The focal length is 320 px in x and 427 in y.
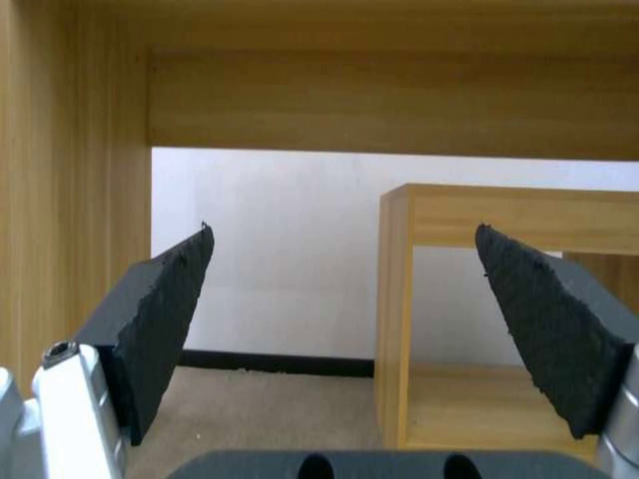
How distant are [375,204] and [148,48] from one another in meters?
0.757

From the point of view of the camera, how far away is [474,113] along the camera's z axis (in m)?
0.822

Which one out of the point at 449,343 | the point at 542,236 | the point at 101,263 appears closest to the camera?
the point at 542,236

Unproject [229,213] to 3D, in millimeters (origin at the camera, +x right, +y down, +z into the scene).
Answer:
(-326, -70, 1163)

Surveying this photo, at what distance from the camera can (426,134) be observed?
0.835 metres

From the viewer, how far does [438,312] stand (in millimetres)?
1109

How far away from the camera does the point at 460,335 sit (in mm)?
1107

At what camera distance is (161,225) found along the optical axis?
46.69 inches

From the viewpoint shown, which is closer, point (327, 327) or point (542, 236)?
point (542, 236)

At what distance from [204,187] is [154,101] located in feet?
1.072

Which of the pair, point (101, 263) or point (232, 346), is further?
point (232, 346)

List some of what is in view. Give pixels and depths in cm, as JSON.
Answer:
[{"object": "white wall", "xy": [280, 252], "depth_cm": 115.3}, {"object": "wooden table", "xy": [392, 99], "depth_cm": 83.1}, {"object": "open wooden box shelf", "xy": [506, 213], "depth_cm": 55.7}]

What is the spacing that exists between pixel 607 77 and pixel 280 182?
3.045ft

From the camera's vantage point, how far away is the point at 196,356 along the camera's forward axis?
119.6 centimetres

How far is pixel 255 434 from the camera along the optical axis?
0.903 meters

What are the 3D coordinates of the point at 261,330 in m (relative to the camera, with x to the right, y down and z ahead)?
(-0.215, 0.246, 1.170)

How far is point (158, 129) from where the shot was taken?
877 millimetres

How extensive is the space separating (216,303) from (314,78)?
2.296ft
